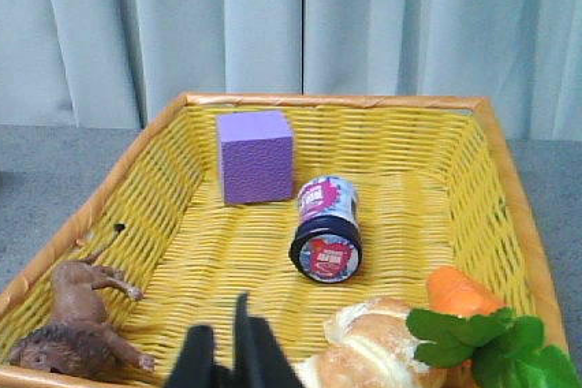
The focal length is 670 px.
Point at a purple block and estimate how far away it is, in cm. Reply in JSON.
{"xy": [256, 140], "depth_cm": 54.6}
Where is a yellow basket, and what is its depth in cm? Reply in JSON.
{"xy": [429, 164], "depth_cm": 60.7}
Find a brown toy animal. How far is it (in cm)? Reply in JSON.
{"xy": [77, 342], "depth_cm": 35.6}
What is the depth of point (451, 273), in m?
0.419
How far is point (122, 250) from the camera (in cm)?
48.4
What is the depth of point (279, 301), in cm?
46.3
